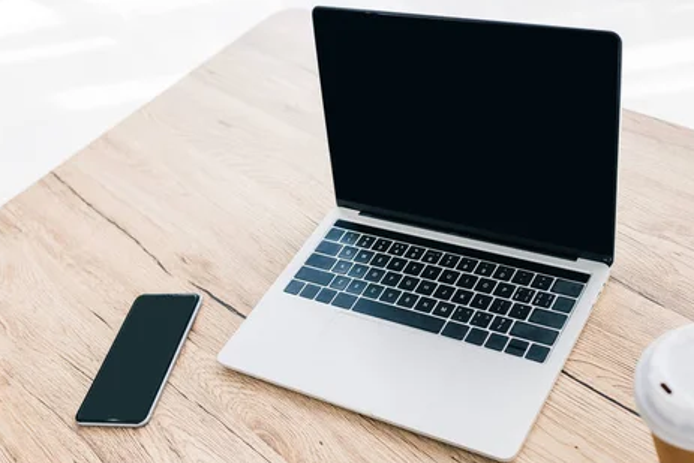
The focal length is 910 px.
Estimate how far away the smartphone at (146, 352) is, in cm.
95.9
